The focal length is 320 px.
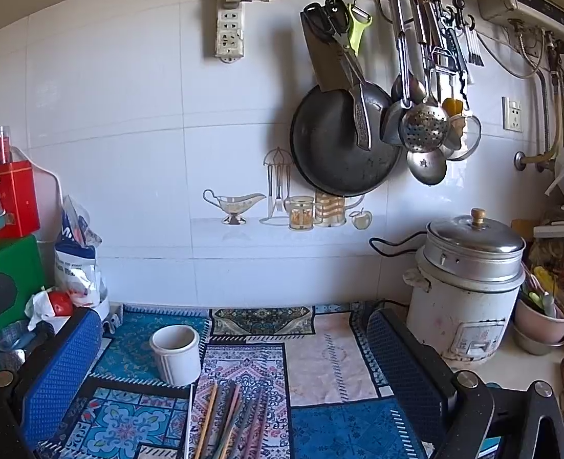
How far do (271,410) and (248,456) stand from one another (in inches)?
4.18

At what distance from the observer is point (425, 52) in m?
0.511

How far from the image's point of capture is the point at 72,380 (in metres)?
0.075

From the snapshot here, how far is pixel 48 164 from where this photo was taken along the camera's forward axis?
62.1cm

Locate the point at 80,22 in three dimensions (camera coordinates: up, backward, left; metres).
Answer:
(0.507, -0.524, 0.464)

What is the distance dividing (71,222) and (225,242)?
34.7 cm

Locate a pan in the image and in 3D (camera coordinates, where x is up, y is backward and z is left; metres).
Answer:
[344, 146], at (0.157, -0.585, -0.123)

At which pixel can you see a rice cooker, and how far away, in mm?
(470, 289), 493 mm

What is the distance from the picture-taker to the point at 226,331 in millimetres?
721

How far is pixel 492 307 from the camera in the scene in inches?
19.26

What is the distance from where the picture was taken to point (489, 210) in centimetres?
72.1

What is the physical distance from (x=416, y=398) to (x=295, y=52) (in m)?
0.663

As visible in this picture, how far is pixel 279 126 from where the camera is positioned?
0.638m

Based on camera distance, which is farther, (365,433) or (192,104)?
(192,104)

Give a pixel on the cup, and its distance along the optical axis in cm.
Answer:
(176, 354), 50.5 cm

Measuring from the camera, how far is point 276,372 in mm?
591

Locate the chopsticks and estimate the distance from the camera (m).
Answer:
[226, 438], 0.421 m

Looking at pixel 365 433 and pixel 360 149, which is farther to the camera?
pixel 360 149

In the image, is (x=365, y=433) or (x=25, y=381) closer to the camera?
(x=25, y=381)

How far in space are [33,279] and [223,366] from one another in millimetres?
517

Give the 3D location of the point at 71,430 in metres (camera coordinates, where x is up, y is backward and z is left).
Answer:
(-0.354, -0.371, 0.342)
